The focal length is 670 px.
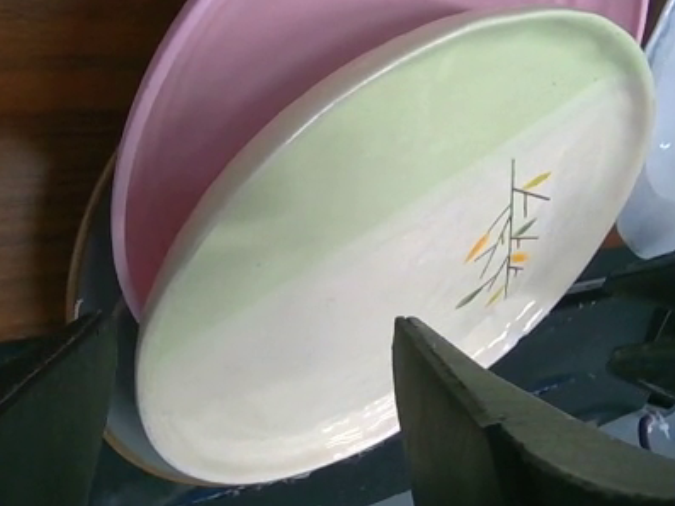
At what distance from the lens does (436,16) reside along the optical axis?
20.2cm

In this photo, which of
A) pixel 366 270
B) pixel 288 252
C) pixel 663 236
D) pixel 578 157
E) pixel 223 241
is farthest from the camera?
pixel 663 236

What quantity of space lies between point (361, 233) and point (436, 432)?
10.6 cm

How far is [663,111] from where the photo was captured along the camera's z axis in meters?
0.359

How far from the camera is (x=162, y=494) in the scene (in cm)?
28.5

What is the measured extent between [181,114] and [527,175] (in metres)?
0.131

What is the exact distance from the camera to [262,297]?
0.200 metres

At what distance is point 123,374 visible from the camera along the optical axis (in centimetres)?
19.8

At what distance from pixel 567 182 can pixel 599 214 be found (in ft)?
0.127

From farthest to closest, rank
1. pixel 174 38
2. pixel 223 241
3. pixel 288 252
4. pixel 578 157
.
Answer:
pixel 578 157 > pixel 288 252 > pixel 223 241 > pixel 174 38

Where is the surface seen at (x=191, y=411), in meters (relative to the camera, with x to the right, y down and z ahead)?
(-0.048, 0.051, 0.215)

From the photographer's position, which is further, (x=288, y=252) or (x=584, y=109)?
(x=584, y=109)

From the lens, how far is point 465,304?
282mm

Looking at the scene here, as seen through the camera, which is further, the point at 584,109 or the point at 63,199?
the point at 584,109

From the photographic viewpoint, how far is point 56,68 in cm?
17.9

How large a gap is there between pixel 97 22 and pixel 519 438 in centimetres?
15.8

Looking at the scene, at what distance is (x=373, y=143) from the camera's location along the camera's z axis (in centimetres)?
17.9

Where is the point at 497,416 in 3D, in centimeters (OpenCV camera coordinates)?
(2.1, 2.1, 8.9)

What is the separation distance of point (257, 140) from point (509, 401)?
0.292 ft

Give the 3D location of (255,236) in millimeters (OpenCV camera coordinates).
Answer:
(-22, -4, 176)

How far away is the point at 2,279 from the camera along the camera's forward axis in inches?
7.89

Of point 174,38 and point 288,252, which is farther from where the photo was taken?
point 288,252

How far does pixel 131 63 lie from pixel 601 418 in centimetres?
46.3
